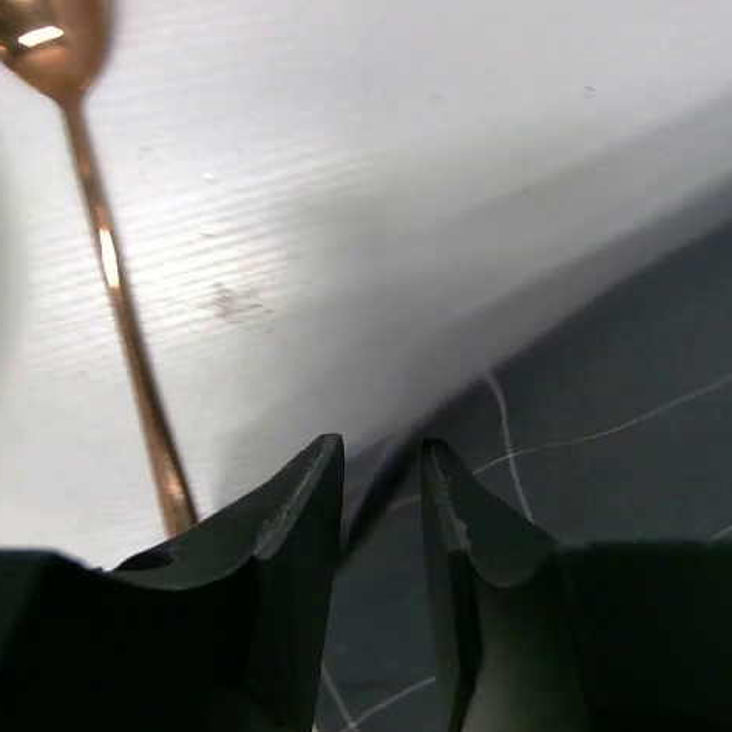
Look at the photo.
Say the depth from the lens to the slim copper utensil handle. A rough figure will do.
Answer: The slim copper utensil handle sits about 21 centimeters away.
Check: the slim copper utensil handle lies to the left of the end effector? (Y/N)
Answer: Y
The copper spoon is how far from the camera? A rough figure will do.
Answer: The copper spoon sits about 17 centimeters away.
